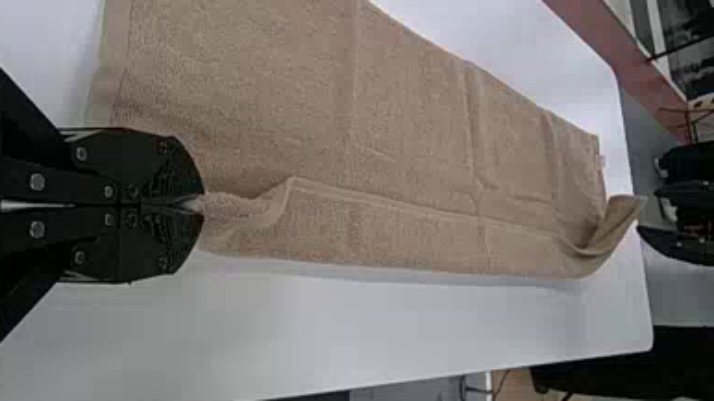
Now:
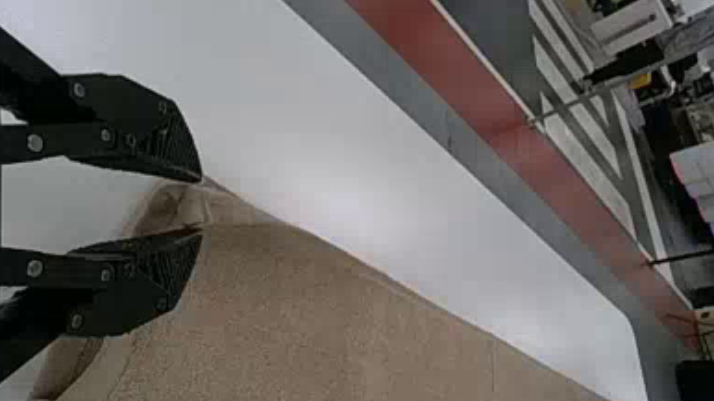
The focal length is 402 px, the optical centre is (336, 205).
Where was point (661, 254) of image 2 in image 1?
[659, 48]
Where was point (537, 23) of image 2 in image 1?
out of view
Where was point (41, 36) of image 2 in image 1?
out of view
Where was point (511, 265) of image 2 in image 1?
[499, 8]
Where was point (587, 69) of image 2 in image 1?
out of view
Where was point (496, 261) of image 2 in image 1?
[485, 3]
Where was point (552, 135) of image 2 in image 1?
out of view
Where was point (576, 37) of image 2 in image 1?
out of view
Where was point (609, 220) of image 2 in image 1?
[607, 18]
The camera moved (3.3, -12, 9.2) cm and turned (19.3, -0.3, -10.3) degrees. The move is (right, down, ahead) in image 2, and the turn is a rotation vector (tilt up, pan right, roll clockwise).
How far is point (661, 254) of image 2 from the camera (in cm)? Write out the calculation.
Same point in image 1: (659, 48)
Lens distortion: small
Without the rotation = (659, 48) rotated by (-19.3, 0.3, 10.3) degrees = (657, 246)
Parallax in y = 246 − 254 = -8 px, too small to triangulate
Estimated depth ≈ 538.4 cm
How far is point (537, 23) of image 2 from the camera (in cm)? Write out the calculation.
Same point in image 1: out of view, so can't triangulate
Estimated depth ≈ 477.6 cm
